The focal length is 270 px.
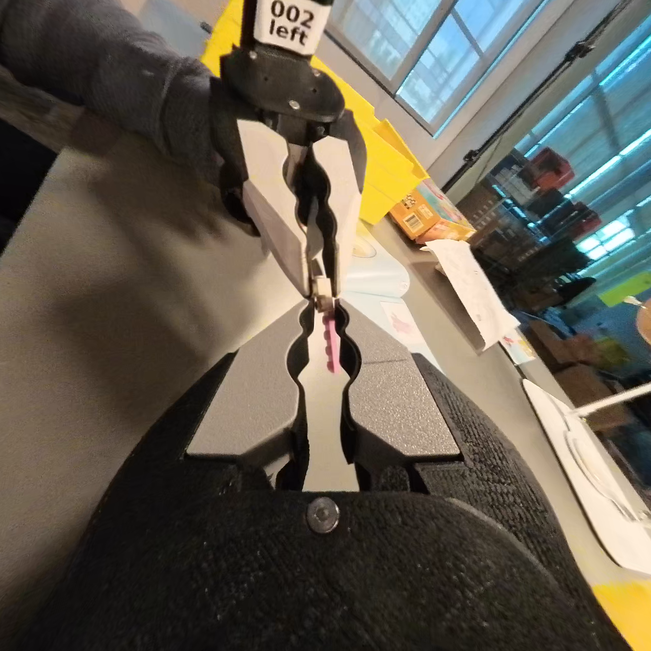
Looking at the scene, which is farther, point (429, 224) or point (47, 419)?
point (429, 224)

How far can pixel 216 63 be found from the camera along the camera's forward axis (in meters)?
0.294

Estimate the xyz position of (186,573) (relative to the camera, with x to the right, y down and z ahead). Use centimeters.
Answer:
(-2.2, 3.9, 4.3)

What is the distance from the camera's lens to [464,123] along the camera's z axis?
3034mm

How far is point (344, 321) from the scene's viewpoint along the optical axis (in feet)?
0.382

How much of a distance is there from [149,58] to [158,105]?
0.093 ft

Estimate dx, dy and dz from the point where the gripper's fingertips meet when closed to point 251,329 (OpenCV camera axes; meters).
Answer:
(-0.051, 0.016, 0.036)

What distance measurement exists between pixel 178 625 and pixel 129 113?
1.009 feet

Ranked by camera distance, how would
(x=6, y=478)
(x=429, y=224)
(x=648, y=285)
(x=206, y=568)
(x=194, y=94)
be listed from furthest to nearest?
(x=648, y=285)
(x=429, y=224)
(x=194, y=94)
(x=6, y=478)
(x=206, y=568)

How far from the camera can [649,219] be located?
14.719 feet

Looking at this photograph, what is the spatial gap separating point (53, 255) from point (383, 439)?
0.186m

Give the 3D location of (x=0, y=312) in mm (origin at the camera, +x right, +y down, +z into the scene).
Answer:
(-140, -5, 118)

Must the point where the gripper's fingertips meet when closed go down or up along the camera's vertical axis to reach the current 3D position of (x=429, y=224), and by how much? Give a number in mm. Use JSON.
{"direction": "up", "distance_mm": 163}

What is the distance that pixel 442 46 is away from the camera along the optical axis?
2.507 m

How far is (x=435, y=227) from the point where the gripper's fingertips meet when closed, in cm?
42.3

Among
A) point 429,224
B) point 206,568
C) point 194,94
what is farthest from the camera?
point 429,224

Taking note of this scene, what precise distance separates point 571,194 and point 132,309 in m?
6.188

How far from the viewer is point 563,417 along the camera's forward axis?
0.434 meters

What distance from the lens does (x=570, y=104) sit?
10.526ft

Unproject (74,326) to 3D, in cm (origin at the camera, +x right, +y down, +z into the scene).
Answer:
(-12.0, 0.0, 13.1)

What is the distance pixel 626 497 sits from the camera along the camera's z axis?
1.316ft

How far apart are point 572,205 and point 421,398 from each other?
5.247 meters

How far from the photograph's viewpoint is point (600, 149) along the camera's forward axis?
381.9cm

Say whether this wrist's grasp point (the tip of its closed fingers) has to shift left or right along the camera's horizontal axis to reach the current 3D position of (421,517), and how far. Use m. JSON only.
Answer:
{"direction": "right", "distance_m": 0.018}

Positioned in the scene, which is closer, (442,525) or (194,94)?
(442,525)

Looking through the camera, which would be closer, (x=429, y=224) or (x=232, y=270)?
(x=232, y=270)

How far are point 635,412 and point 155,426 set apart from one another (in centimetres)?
476.3
